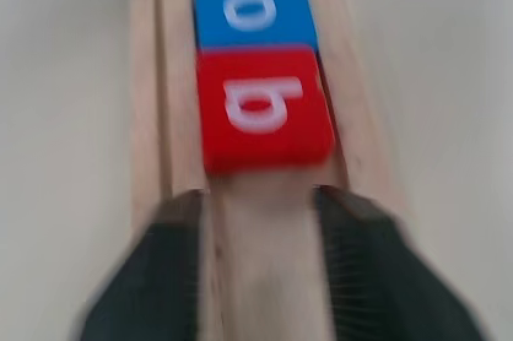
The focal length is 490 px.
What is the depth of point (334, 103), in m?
0.125
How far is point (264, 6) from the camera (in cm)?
13.1
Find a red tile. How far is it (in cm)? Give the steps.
Location: (263, 108)
Edge pixels: (200, 114), (326, 103)
Apparent size = √((326 - 200)² + (114 - 103)²) = 126 px
Actual size ≈ 3.0 cm
Distance = focal length · actual size / apparent size = 490 · 3.0 / 126 = 11.7 cm
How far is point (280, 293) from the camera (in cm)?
10.4
